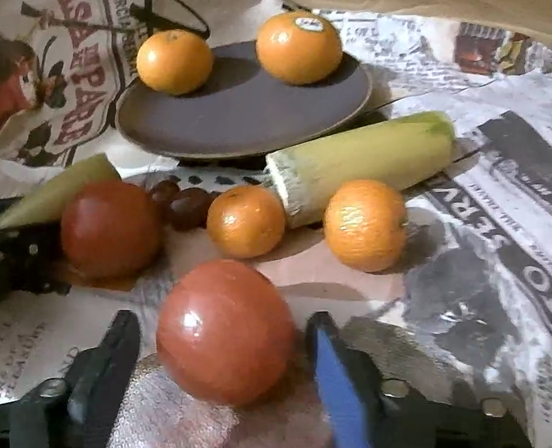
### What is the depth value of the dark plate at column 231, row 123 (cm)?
Approximately 24.2 centimetres.

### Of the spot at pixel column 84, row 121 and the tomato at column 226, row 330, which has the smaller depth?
The tomato at column 226, row 330.

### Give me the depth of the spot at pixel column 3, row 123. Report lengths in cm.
Around 32.2 centimetres.

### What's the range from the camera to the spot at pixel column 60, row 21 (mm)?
281 millimetres or so.

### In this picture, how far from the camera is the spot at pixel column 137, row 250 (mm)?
The camera is 150 millimetres from the spot at pixel column 137, row 250.

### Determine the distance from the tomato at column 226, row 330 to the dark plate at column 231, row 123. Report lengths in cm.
Close to 18.3 centimetres.

